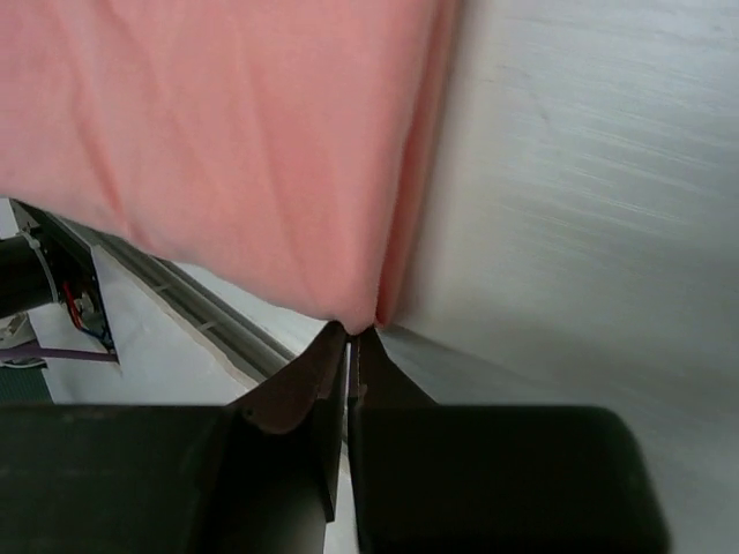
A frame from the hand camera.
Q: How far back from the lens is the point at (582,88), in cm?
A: approximately 9 centimetres
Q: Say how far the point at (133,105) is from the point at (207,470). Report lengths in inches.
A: approximately 8 inches
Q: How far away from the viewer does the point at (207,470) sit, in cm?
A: approximately 4 centimetres
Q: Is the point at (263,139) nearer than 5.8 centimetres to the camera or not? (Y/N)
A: N
